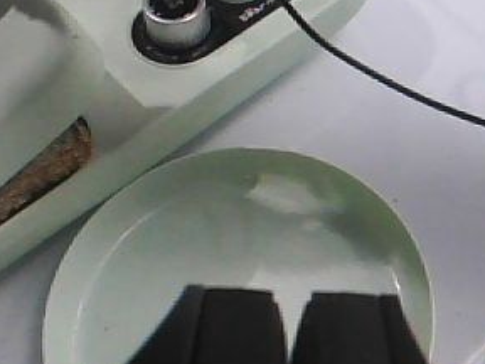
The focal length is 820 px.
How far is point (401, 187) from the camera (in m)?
0.45
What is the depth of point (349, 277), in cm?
41.3
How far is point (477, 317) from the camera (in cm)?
40.6
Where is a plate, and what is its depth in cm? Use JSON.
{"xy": [277, 221], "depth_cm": 43.2}
